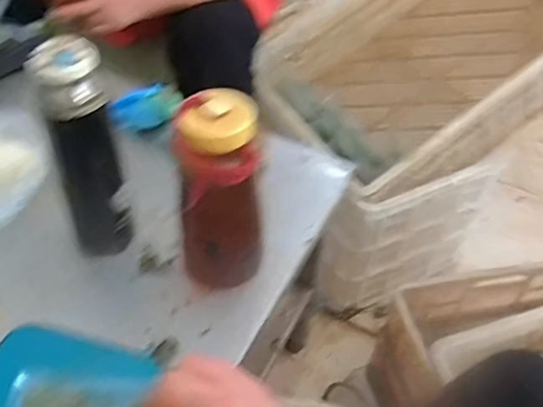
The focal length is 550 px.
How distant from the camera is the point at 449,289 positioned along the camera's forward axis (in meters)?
0.902

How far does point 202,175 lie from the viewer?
0.479m

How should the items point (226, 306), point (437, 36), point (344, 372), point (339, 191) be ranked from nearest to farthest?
point (226, 306), point (339, 191), point (344, 372), point (437, 36)

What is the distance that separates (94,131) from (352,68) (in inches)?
35.27

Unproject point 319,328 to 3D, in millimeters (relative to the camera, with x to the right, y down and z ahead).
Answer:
(98, 257, 1136)

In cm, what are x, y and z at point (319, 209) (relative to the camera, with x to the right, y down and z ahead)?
(5.9, 0.8, 68.1)

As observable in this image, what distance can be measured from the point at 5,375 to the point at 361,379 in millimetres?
655

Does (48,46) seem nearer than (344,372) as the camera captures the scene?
Yes

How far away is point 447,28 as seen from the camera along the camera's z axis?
3.821 ft

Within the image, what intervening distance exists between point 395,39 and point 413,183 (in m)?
0.453

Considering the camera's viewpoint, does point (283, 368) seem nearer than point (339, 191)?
No

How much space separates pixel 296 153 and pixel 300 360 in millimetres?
465

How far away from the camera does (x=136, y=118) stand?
741mm

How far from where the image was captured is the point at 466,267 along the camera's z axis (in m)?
1.218

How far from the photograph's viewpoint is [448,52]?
3.827 ft

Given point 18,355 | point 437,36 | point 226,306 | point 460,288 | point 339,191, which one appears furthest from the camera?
point 437,36

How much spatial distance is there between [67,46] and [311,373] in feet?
2.400

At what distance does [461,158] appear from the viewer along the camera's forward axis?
97.7cm

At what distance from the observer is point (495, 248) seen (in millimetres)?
1263

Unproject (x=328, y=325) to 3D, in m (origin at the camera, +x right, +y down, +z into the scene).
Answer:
(0.116, 0.249, 1.124)

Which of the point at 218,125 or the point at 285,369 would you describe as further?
the point at 285,369

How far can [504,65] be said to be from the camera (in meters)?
1.129

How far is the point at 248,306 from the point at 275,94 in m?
0.515
